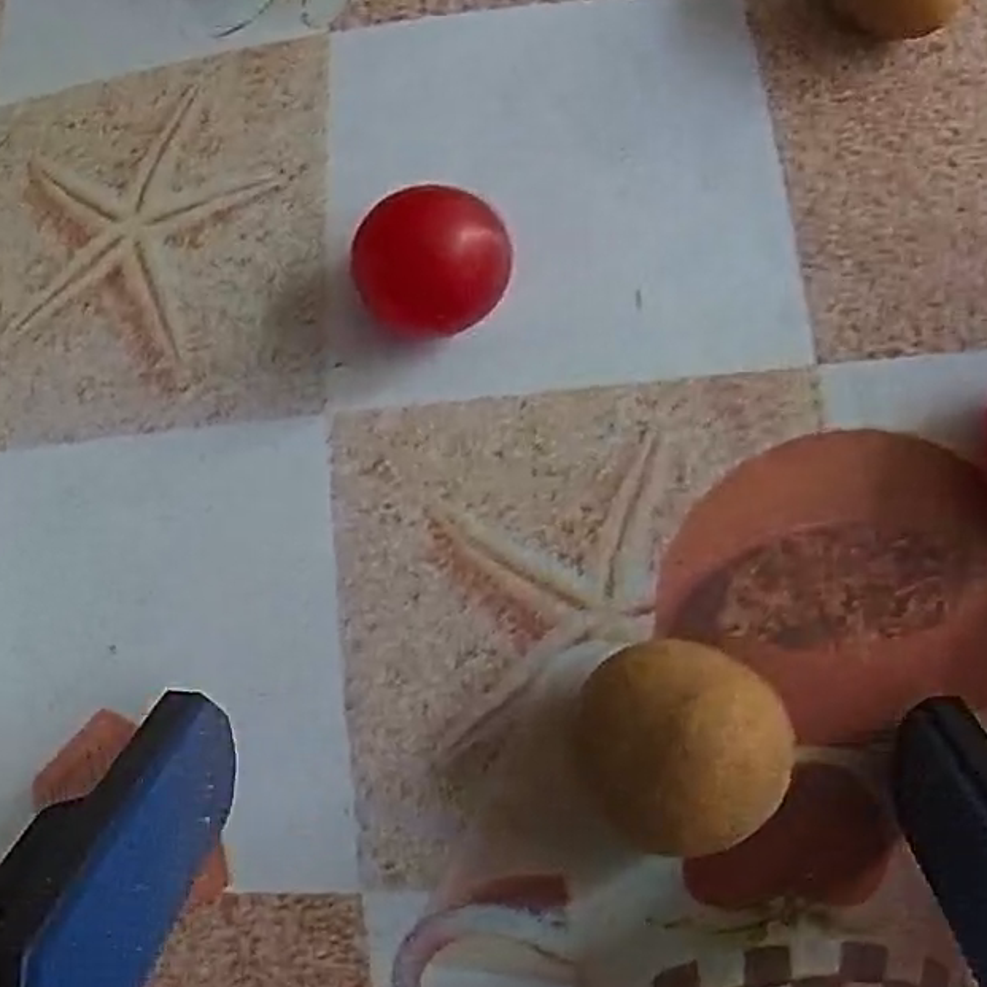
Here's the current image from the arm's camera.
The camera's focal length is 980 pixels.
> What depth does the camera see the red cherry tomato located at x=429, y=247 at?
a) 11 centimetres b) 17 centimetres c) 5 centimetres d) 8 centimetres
a) 11 centimetres
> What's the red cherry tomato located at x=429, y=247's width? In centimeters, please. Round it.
2 centimetres
